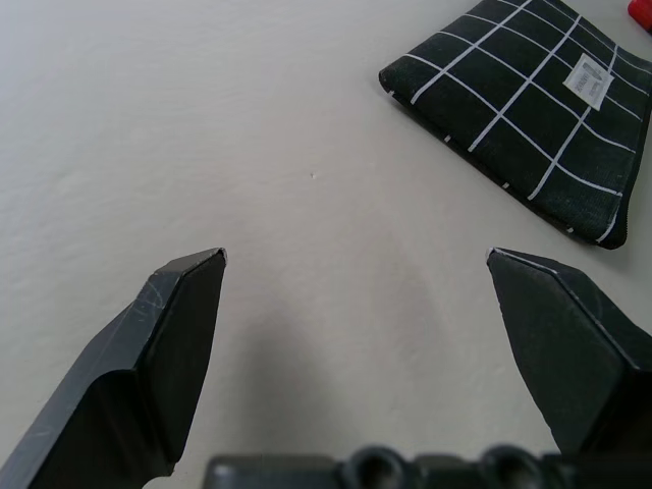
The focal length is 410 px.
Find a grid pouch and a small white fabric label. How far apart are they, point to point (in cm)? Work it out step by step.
Grid pouch: at (522, 86), depth: about 21.4 cm
Small white fabric label: at (589, 80), depth: about 23.8 cm
Offset in the image plane: about 5.4 cm
Depth offset = 23.8 - 21.4 = 2.4 cm
Total distance = sqrt(offset in the image plane^2 + depth offset^2) = sqrt(5.4^2 + 2.4^2) = 5.9 cm
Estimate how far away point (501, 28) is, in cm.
24.0
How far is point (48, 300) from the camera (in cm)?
11.1
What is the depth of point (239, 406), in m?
0.11
